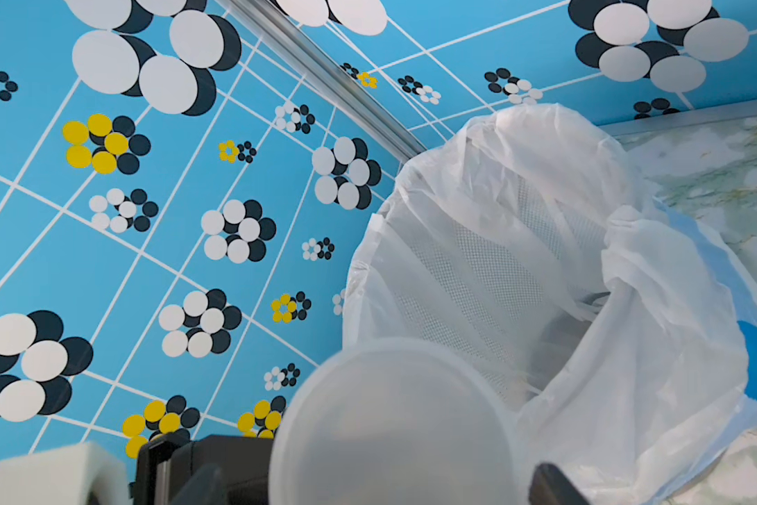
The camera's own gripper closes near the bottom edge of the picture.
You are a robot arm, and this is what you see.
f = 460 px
* **fingertip-to-white bag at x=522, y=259 lateral offset:** Right by 15.0 centimeters.
* **end effector to the white bag axial:** 33.3 centimeters.
